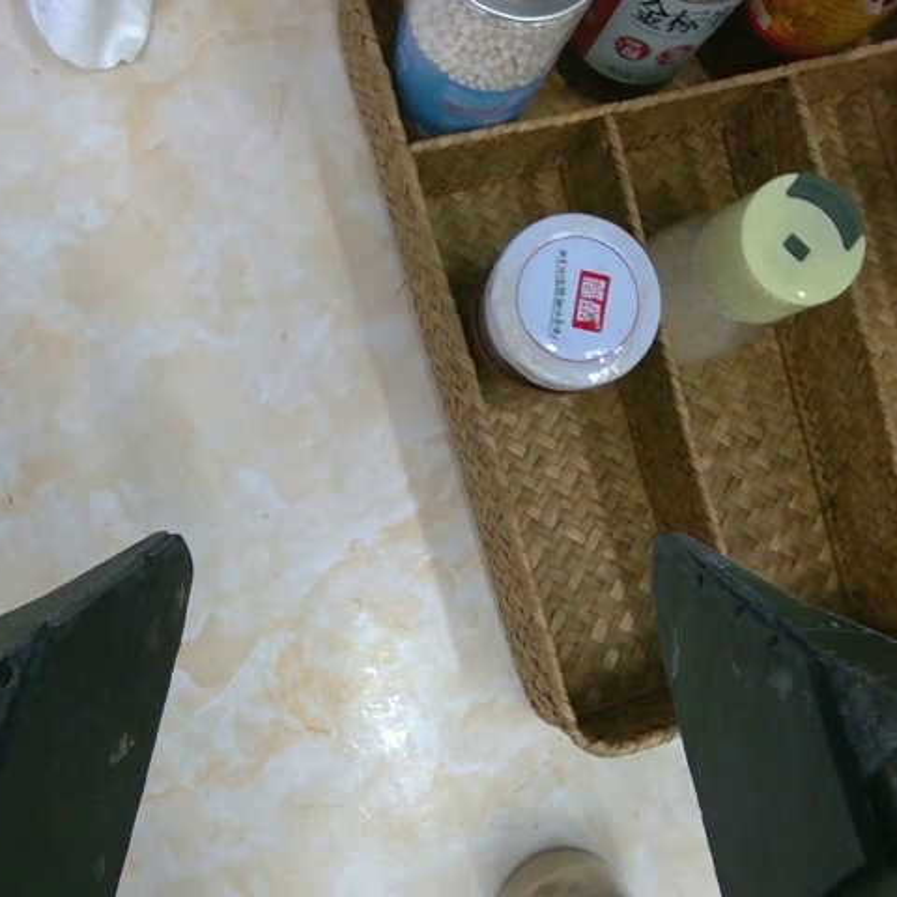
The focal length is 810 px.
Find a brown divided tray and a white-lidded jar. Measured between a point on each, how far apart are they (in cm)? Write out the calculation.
Brown divided tray: pixel (856, 453), depth ~ 35.8 cm
White-lidded jar: pixel (570, 299), depth ~ 28.1 cm
Offset across the image ~ 15.3 cm
Depth offset = 35.8 - 28.1 = 7.7 cm
Straight-line distance = sqrt(offset across the image**2 + depth offset**2) = sqrt(15.3**2 + 7.7**2) = 17.1 cm
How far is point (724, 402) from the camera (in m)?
0.39
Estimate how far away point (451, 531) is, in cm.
37.3
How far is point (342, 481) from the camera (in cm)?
36.8
